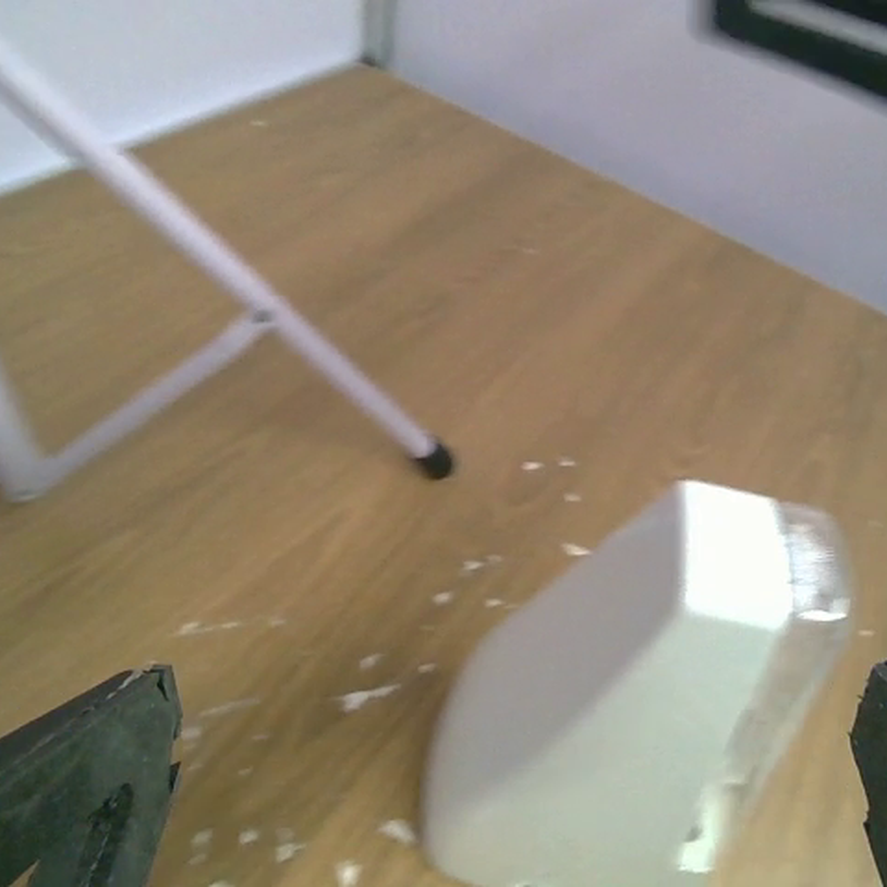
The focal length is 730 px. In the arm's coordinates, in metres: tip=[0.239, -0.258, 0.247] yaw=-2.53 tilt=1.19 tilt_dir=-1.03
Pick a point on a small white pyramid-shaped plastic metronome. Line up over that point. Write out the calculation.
Small white pyramid-shaped plastic metronome: pixel (612, 730)
Going straight down, the gripper lands: below the picture
Error right in the picture ≈ 0.045 m
Error up in the picture ≈ 0.038 m
Picture right, in the arm's axes = (cos(yaw), sin(yaw)) = (cos(-2.53), sin(-2.53)) = (-0.819, -0.574)
Picture up, in the arm's axes = (-sin(yaw), cos(yaw)) = (0.574, -0.819)
Move = error right · picture right + error up · picture up = 0.045 · (-0.819, -0.574) + 0.038 · (0.574, -0.819) = (-0.015, -0.057) m
Goal = tip + move = (0.239, -0.258) + (-0.015, -0.057) = (0.224, -0.315) m
Length of the move = √((-0.015)² + (-0.057)²) = 0.059 m
Lined up before moving (within 0.02 m)? 0.059 ≥ 0.02, so no
